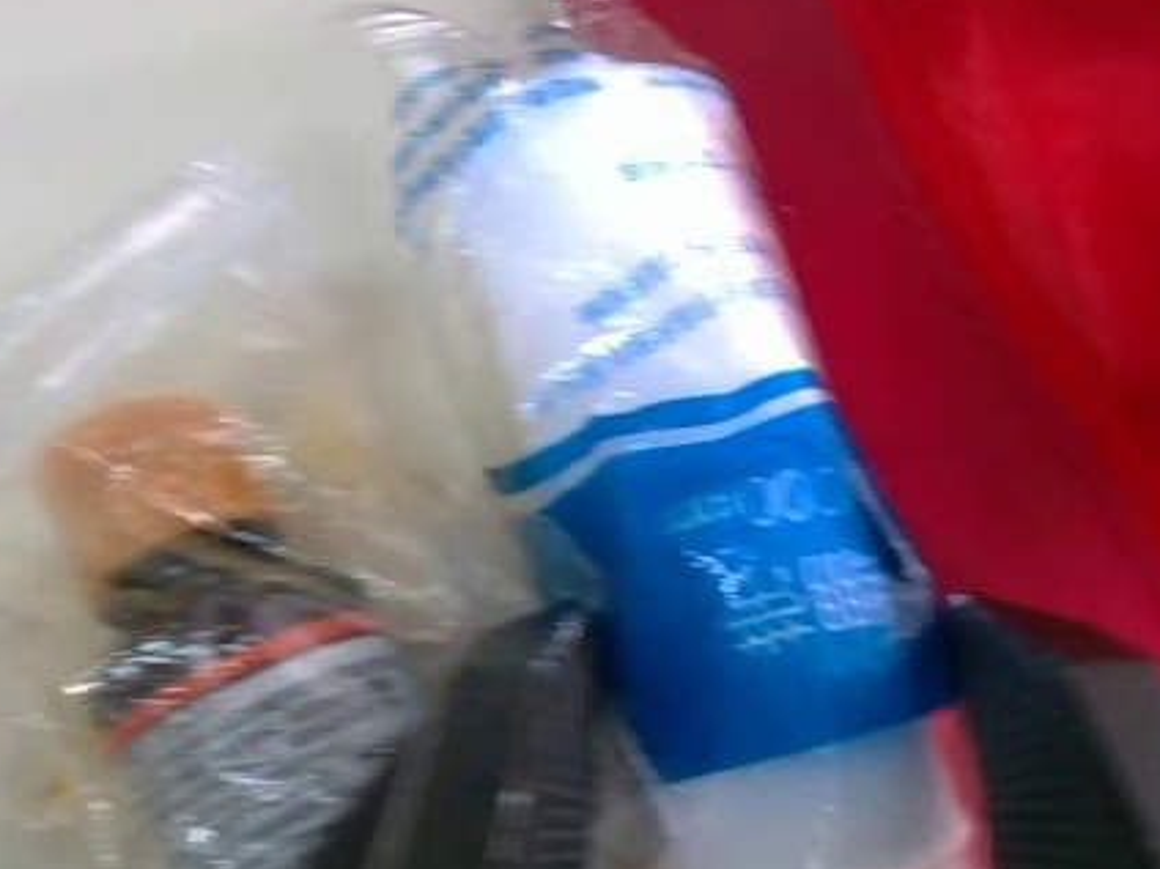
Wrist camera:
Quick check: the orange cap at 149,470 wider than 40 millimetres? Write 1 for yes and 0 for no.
0
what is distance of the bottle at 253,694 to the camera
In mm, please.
Depth: 103 millimetres.
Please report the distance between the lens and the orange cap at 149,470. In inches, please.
Maybe 4 inches.
